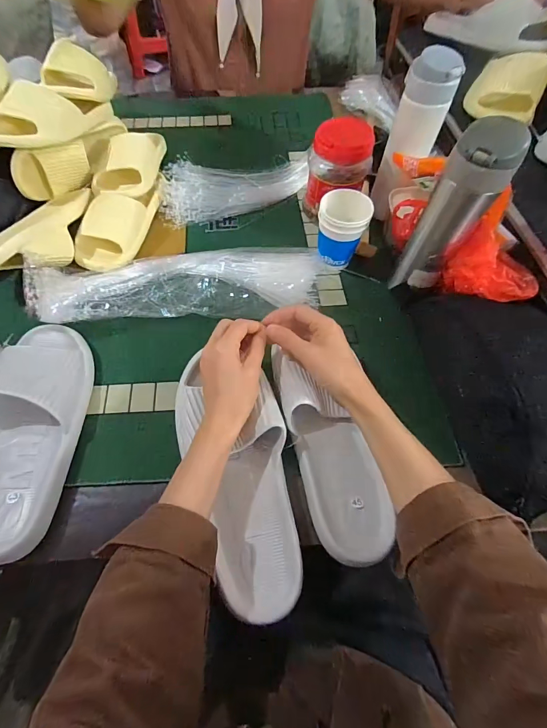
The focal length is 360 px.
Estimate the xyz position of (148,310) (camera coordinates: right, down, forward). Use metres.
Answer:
(-0.183, -0.079, 0.501)

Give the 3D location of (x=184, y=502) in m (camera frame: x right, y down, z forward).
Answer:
(-0.085, 0.127, 0.331)

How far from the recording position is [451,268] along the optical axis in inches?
18.60

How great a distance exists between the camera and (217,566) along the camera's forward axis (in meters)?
0.349

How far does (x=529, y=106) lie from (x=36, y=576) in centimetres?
102.3

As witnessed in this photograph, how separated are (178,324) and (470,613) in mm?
428

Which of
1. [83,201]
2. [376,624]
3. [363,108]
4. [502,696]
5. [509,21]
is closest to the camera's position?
[502,696]

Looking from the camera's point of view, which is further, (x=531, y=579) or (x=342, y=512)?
(x=342, y=512)

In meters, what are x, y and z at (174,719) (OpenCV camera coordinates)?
(-0.068, 0.237, 0.245)

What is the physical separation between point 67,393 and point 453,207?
49.4cm

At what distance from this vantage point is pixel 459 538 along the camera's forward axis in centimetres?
29.6

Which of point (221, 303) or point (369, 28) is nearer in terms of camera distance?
point (221, 303)

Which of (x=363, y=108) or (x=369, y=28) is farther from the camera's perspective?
(x=369, y=28)

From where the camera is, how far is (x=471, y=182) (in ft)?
1.305

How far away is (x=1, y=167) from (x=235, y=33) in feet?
2.003

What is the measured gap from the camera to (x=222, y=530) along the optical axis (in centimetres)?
36.6

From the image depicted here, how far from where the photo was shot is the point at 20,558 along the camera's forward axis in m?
0.333

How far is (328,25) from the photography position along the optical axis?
107.0cm

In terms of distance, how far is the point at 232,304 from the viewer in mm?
514

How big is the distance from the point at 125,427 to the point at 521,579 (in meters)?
0.388

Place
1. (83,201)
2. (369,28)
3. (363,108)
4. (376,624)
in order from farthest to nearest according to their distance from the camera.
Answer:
(369,28), (363,108), (83,201), (376,624)

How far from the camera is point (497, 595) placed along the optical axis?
0.268 meters

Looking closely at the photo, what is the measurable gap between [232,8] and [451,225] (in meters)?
0.745
